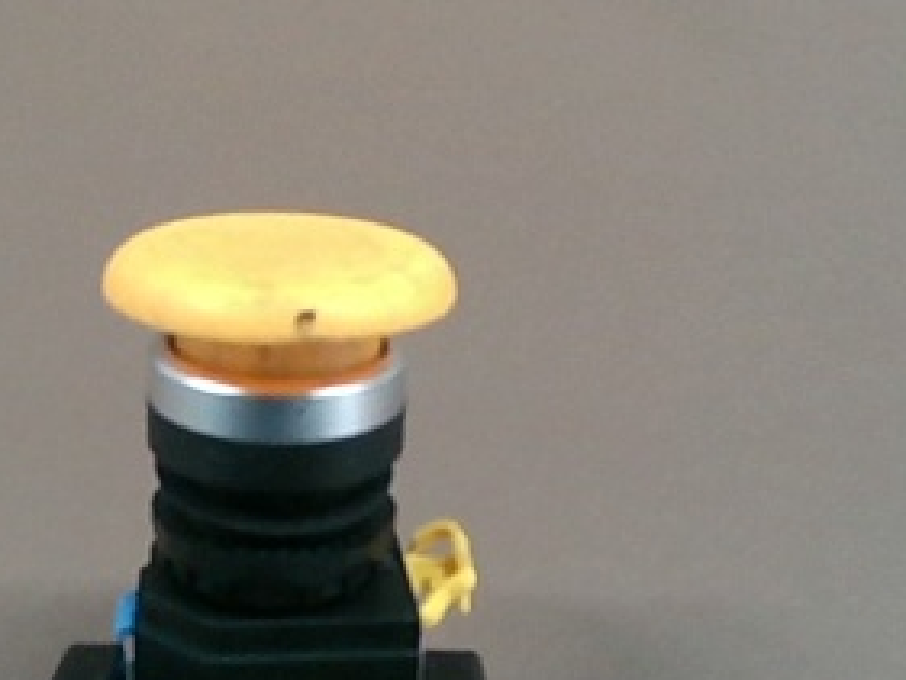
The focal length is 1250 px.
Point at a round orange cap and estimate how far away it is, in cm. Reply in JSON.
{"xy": [275, 281], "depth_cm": 12.8}
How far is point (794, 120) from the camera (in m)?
0.282
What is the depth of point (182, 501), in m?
0.138
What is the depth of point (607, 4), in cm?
31.1
